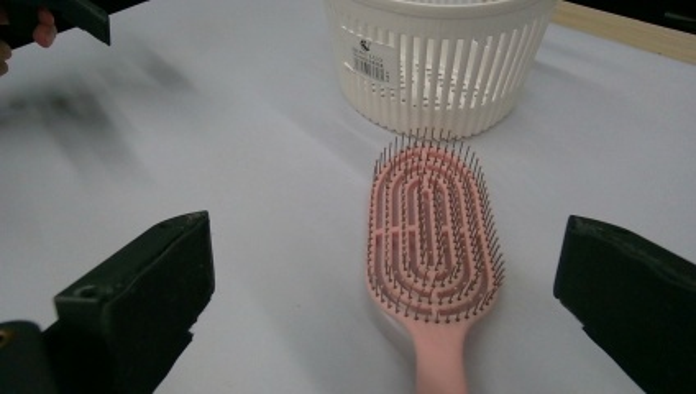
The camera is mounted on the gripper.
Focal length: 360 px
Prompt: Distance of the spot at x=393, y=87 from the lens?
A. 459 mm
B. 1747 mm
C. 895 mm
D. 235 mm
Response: D

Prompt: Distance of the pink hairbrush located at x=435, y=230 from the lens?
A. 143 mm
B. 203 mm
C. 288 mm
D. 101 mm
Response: B

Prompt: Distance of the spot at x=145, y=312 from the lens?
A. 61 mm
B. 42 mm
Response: A

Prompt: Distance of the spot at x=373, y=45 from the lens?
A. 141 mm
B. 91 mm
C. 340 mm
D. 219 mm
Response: D

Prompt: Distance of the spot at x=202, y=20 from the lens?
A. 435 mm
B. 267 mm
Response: A

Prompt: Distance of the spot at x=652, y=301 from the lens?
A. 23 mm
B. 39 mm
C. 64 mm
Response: C

